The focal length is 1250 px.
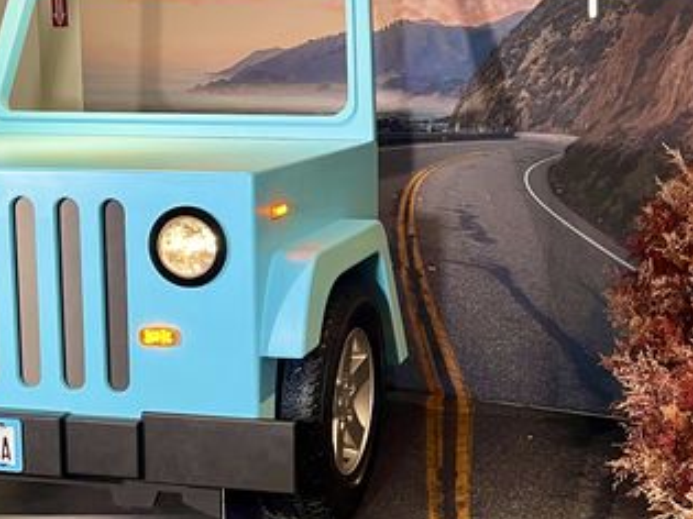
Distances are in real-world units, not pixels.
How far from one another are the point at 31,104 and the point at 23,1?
83.5 inches

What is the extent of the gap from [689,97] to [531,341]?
1247 millimetres

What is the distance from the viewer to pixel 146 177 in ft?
11.0

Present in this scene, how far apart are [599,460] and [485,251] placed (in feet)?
3.94

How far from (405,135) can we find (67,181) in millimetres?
2424

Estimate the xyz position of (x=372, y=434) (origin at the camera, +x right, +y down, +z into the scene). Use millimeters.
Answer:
(92, 593, 4247)

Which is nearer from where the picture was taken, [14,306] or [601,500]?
[14,306]

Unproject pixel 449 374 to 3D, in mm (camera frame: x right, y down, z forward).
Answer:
(466, 517, 5576)

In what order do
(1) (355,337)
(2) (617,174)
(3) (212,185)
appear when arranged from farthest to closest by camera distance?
(2) (617,174) > (1) (355,337) > (3) (212,185)

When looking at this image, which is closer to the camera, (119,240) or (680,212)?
(119,240)

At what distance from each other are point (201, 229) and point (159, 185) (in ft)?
0.53

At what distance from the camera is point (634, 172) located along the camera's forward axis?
517cm

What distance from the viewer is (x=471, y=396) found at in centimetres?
553

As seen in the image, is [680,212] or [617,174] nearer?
[680,212]

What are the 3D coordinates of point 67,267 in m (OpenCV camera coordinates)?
(-0.76, 0.02, 3.47)

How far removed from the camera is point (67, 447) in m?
3.42

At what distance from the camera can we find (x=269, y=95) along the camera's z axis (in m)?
5.83

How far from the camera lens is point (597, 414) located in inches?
208

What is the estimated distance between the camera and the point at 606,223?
207 inches

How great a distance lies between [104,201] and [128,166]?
159 mm

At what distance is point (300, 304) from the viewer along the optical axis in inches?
132

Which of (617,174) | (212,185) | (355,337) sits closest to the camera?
(212,185)

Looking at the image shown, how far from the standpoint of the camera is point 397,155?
562cm
